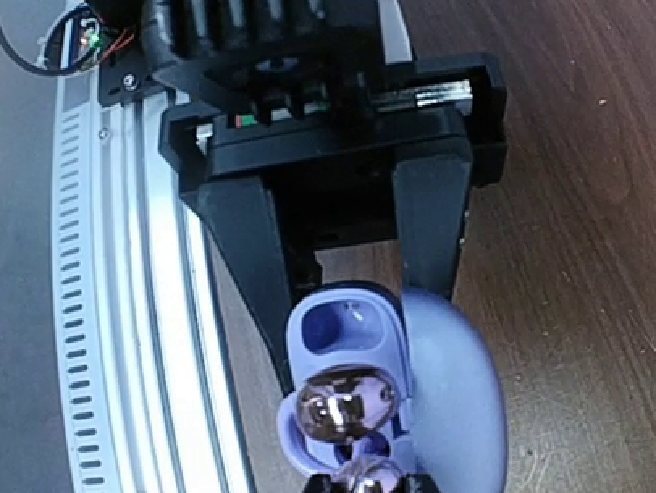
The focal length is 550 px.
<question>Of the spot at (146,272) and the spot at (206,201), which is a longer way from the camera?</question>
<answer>spot at (146,272)</answer>
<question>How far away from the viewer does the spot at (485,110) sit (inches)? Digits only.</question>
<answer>5.9</answer>
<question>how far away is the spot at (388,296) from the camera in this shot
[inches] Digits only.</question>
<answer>4.7</answer>
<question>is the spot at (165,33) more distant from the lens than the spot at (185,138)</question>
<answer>no</answer>
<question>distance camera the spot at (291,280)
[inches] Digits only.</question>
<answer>5.6</answer>
